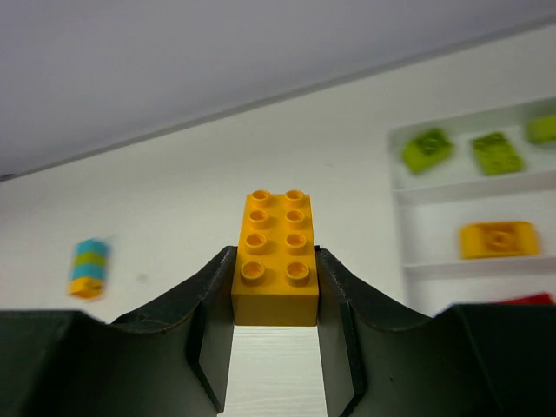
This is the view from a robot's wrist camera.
Would a ruler show the yellow-orange lego seen at (274,287) as wider than 70 millimetres? Write 1 for yes and 0 for no. 0
Depth estimate for the yellow-orange lego seen at (274,287), please. I need it in millimeters. Digits only. 120
